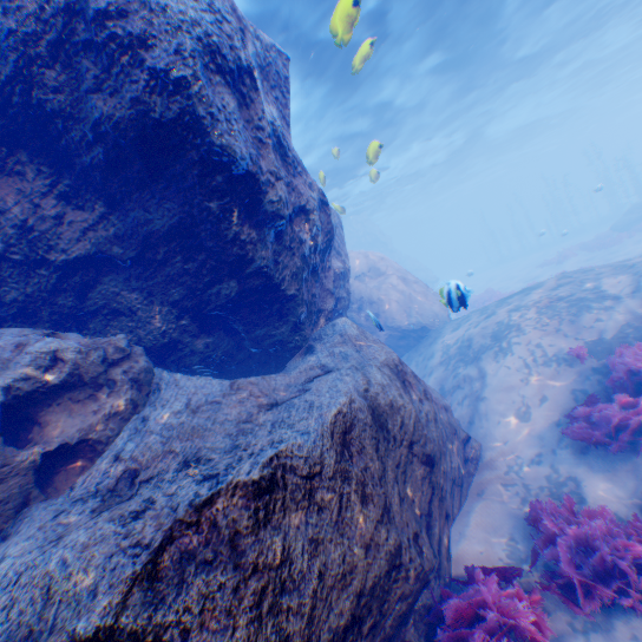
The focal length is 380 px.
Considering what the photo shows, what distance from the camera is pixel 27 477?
361 cm

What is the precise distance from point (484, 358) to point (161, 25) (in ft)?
29.8

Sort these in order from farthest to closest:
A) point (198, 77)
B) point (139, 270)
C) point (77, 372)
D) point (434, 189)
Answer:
point (434, 189) → point (139, 270) → point (77, 372) → point (198, 77)

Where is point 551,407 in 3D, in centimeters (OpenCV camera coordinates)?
(440, 166, 728)

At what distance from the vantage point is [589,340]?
785cm

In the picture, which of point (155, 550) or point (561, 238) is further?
point (561, 238)

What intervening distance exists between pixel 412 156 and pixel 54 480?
33.6 m

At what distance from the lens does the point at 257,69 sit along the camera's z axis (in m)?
5.71

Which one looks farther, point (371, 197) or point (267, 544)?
point (371, 197)

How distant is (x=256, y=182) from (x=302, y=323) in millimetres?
2641

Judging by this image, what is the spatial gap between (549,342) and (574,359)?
0.71m

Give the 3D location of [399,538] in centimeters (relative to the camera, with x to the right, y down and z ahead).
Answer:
(73, 205, 352)

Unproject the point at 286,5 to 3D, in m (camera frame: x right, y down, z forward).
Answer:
(-1.04, -9.30, 11.31)

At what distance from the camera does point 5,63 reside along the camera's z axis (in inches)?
149

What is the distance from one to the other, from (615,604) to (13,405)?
6.87 meters

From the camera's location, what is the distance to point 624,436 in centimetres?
583

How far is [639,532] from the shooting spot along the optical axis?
4479 mm

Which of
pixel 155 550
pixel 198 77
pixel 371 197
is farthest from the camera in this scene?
pixel 371 197

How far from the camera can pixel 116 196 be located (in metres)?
4.67

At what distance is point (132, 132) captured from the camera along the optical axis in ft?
13.4

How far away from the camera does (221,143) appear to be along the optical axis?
4375 millimetres

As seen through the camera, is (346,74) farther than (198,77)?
Yes

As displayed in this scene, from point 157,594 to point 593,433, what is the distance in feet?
21.1
